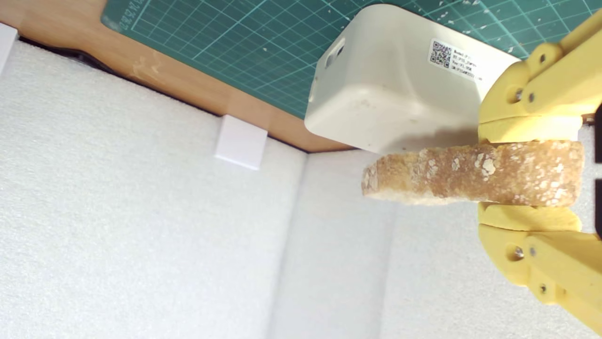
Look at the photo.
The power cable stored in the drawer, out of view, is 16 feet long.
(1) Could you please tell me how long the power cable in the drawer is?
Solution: The power cable is 16 feet long.
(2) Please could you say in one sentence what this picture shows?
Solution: A gripper with yellow fingers holds a slice of bread beside a rounded off-white appliance, with a green gridded mat nearby.
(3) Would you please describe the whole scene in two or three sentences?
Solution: Yellow gripper fingers are holding a slice of bread with a browned, flaky crust. Next to it is a rounded off-white appliance with a printed label, near a green gridded mat on a wooden surface. Plain white surfaces fill much of the rest of the view.
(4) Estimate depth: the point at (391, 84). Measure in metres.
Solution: 0.211
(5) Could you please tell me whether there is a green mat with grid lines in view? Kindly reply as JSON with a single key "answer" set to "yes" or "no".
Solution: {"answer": "yes"}
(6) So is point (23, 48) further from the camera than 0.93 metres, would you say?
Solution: No.
